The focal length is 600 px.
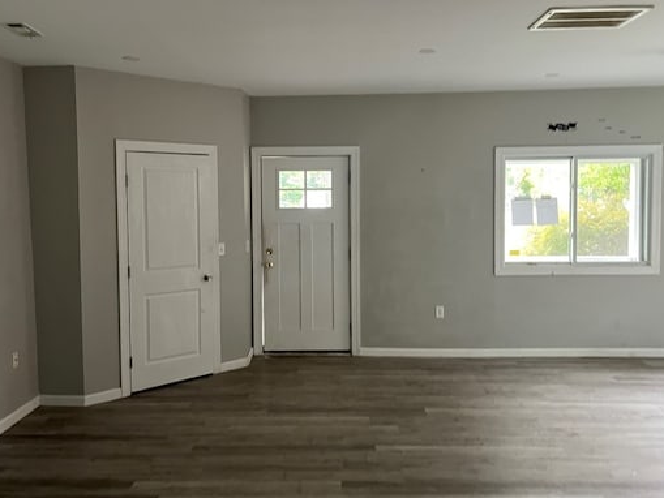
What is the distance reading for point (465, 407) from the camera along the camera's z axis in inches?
172

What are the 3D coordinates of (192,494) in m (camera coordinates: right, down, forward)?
(-0.71, 1.25, 3.03)

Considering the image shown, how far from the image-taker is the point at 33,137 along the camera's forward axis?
425 cm

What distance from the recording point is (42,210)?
4286 millimetres

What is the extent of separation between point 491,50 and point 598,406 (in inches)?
103

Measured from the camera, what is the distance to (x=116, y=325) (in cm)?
454

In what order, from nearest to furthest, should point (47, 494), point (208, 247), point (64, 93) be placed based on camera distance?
point (47, 494) < point (64, 93) < point (208, 247)

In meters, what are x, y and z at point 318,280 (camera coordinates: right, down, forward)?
(-0.13, 0.31, 5.85)

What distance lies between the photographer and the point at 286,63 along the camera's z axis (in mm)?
4333

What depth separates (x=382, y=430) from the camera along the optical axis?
3.90m

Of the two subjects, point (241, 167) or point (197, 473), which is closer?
point (197, 473)

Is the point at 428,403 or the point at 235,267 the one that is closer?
the point at 428,403

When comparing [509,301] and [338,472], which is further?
[509,301]

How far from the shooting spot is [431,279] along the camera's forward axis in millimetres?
5791

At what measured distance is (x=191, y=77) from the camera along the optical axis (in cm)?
472

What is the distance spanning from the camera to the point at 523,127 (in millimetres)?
5693

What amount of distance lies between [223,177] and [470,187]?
2.30m

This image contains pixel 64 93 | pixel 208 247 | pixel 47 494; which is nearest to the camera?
pixel 47 494

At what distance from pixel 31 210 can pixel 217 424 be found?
2044 millimetres

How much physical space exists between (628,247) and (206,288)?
3.98 metres

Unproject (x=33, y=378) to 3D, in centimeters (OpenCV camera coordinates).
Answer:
(-219, 95, 432)

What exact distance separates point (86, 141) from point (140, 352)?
1.67 meters

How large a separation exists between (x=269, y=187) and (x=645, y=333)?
3.81 m
